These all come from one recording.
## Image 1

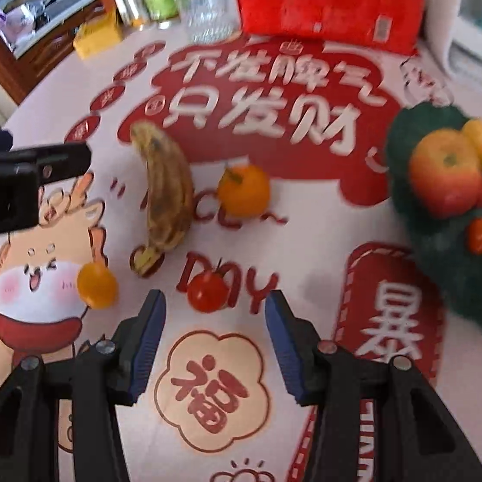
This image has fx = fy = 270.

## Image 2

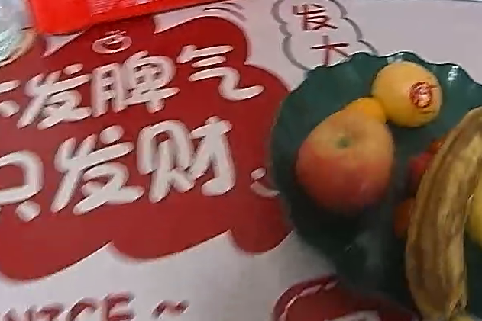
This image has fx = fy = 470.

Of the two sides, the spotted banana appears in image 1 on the left.
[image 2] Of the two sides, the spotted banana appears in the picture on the right.
